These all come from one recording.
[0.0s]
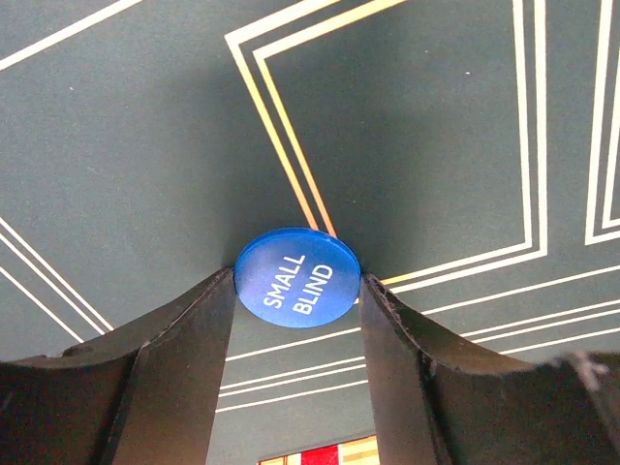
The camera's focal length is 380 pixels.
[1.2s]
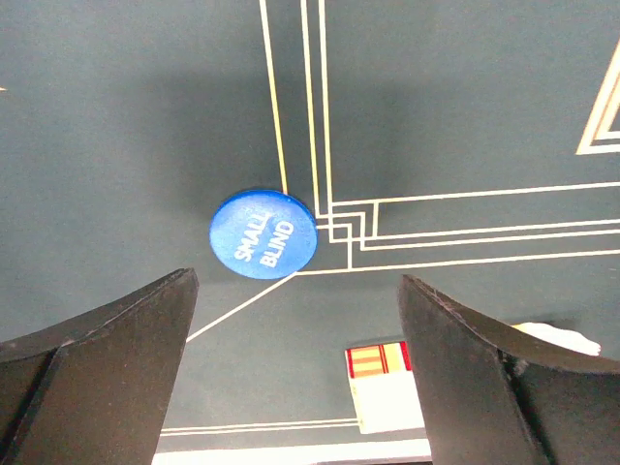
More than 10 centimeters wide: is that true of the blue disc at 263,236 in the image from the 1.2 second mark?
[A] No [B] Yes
A
